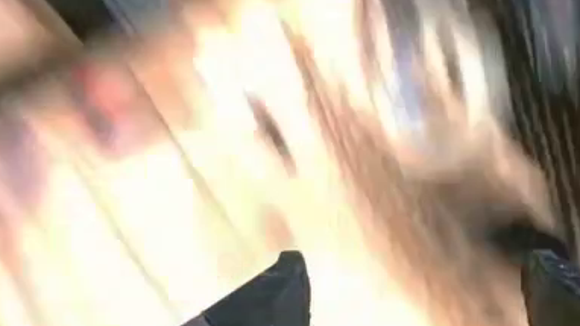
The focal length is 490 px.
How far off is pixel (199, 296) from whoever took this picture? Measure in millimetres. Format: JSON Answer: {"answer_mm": 493}
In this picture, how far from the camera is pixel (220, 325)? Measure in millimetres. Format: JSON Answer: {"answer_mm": 71}
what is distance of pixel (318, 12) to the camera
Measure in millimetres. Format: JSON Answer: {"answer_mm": 628}
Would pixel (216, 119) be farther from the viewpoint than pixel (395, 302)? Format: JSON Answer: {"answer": true}
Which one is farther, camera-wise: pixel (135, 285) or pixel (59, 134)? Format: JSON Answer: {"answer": "pixel (59, 134)"}
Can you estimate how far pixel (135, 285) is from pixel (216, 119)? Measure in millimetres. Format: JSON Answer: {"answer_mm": 199}
